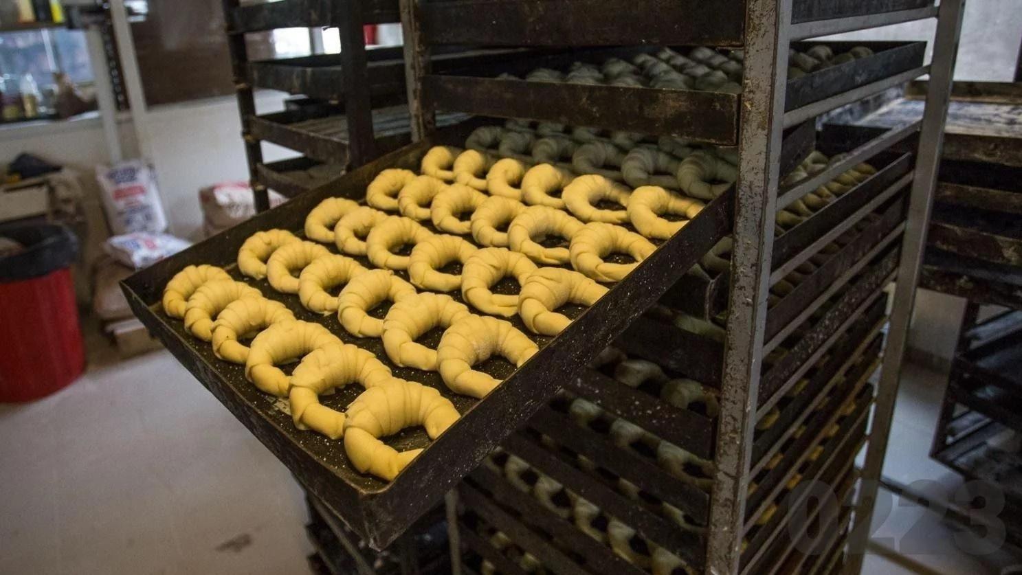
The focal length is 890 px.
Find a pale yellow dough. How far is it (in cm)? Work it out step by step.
Pixel: (390, 421)
Edges: (348, 455), (438, 392)
Span in pixels = √((438 - 348)² + (455 - 392)²) = 110 px
Physical span ≈ 10.4 cm
Depth = focal length · physical span / span in pixels = 890 · 10.4 / 110 = 84.1 cm
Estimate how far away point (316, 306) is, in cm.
106.7
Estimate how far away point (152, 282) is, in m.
1.14
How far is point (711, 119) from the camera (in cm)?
94.6
